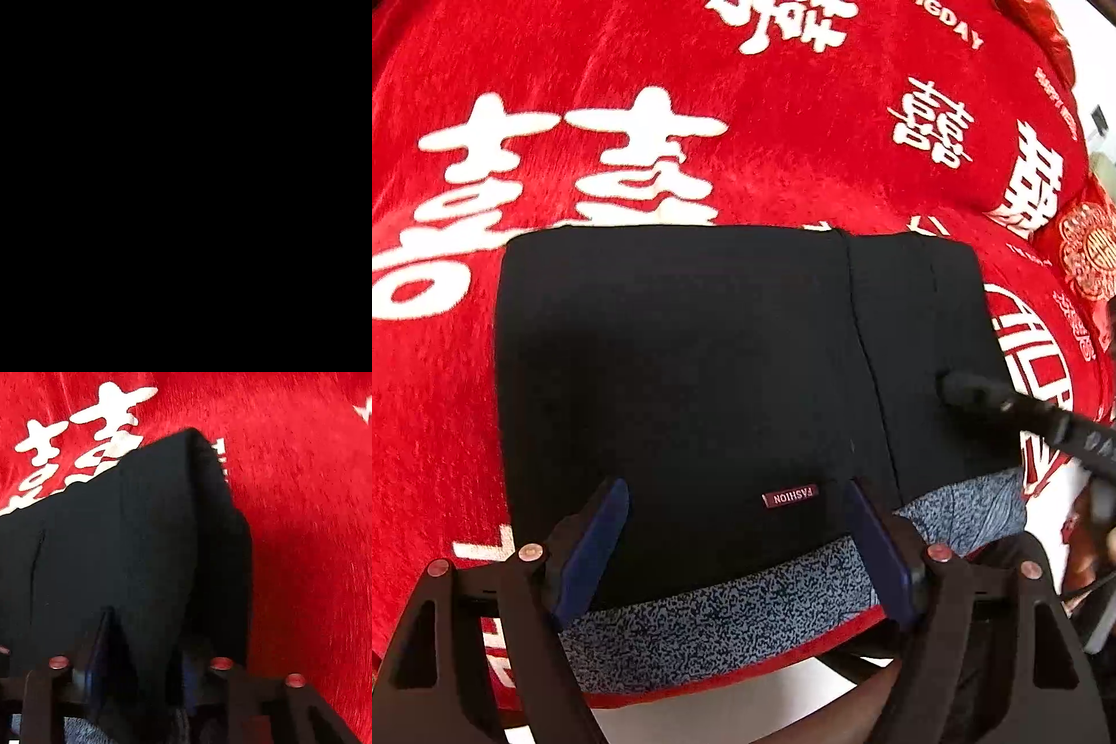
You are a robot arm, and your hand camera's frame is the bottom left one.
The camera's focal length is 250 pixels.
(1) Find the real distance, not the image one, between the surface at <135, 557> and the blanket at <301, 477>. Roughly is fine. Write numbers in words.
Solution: sixteen centimetres
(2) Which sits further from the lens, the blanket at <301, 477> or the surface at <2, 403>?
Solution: the surface at <2, 403>
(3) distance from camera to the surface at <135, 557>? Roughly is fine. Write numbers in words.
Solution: eleven centimetres
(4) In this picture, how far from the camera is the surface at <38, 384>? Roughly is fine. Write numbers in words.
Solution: thirty-one centimetres
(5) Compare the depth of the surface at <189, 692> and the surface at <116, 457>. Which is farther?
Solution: the surface at <116, 457>
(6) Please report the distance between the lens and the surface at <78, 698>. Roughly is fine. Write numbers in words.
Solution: six centimetres
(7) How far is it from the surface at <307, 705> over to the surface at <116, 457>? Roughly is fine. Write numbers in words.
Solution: thirty-three centimetres
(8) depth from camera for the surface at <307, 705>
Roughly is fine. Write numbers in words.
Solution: six centimetres
